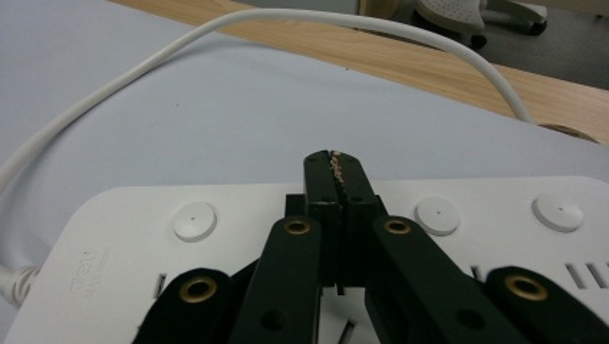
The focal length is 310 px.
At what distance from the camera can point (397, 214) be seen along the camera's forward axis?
101 millimetres

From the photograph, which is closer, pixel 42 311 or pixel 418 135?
pixel 42 311

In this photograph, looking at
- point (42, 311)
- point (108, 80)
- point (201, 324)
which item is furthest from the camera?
point (108, 80)

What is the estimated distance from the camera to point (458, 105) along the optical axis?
18.9cm

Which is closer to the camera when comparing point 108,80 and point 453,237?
point 453,237

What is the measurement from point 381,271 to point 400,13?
5.991 feet

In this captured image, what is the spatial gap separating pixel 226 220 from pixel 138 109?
13.2 cm

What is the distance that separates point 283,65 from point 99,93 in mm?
123

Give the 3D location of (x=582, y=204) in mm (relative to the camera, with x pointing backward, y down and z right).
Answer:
(-104, 10, 94)

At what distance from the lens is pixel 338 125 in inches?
7.09

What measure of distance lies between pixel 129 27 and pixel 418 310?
31.8 cm

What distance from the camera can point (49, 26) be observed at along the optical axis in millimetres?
279

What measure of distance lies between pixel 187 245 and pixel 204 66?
0.167 metres

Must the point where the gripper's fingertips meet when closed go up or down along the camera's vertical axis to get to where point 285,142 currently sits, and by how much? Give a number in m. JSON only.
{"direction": "up", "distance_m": 0.025}

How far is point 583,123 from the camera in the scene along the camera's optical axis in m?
0.208

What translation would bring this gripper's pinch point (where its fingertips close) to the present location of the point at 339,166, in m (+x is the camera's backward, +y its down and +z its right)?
(0.027, -0.010, 0.001)

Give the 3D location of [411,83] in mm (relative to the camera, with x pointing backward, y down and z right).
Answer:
(-237, -68, 82)

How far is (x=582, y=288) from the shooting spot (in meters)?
0.085

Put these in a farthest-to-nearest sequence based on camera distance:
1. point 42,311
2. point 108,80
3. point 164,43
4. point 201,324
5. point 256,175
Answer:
point 164,43 → point 108,80 → point 256,175 → point 42,311 → point 201,324

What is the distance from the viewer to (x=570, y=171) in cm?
15.3

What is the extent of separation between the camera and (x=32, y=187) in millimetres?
155

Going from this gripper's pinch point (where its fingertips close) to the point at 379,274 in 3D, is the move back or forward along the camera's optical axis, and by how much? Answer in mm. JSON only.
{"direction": "back", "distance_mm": 49}

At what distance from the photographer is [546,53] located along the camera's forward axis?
1343 millimetres

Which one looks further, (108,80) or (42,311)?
(108,80)

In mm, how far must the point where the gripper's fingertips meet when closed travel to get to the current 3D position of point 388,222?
47

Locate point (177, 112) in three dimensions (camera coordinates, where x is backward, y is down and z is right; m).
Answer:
(-0.191, -0.037, -0.078)
